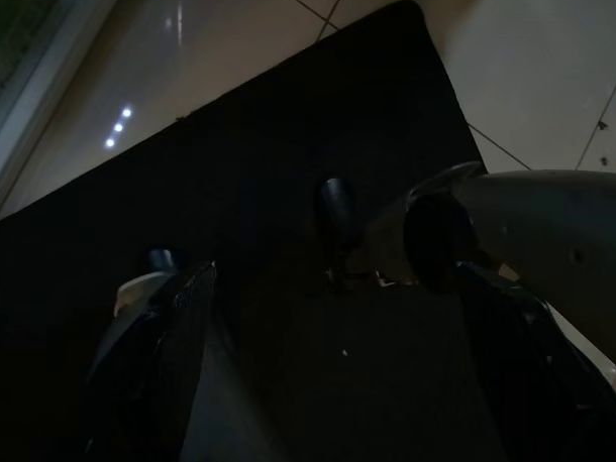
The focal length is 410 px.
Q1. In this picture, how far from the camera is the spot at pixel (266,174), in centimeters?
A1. 62.4 centimeters

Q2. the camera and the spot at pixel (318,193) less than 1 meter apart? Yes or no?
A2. yes

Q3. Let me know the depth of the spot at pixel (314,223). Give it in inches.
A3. 25.5 inches

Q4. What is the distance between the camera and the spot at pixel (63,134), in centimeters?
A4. 53.9 centimeters

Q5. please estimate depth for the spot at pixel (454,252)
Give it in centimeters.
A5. 27.3 centimeters

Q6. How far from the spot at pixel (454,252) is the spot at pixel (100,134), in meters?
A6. 0.503 meters

